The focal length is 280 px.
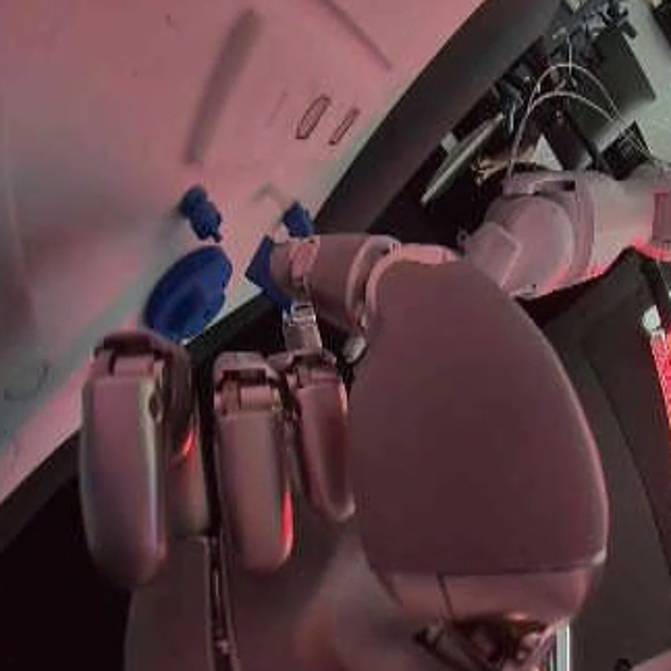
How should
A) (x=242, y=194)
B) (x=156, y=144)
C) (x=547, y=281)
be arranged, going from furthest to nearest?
(x=547, y=281) → (x=242, y=194) → (x=156, y=144)

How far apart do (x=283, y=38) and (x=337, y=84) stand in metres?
0.051

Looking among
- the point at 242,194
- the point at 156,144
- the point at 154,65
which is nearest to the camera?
the point at 154,65

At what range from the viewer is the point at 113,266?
0.101 meters

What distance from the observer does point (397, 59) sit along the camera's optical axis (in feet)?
0.450

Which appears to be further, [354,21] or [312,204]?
[312,204]

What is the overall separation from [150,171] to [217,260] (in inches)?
2.85

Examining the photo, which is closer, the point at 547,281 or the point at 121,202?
the point at 121,202

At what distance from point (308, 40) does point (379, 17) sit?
0.040m

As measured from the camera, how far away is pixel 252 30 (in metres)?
0.070

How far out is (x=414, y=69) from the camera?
0.529 ft

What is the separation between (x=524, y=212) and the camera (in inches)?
8.16

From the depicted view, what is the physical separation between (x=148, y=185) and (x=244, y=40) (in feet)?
0.184

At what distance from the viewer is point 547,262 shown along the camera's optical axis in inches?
7.99

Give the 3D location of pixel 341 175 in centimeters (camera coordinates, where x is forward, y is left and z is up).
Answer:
(24.7, -0.4, 12.1)

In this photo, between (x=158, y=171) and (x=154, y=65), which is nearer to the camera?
(x=154, y=65)

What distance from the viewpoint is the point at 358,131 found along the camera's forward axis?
18.7 centimetres

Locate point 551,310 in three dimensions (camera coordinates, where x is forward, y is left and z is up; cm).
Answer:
(192.4, -183.3, 16.0)

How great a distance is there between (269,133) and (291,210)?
0.322 ft

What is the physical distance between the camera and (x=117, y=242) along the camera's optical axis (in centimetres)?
9.4

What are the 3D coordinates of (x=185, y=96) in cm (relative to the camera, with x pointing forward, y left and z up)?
(7.5, 5.3, 6.5)

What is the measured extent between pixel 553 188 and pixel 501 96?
1.178 m

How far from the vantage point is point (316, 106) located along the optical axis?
12.5 centimetres
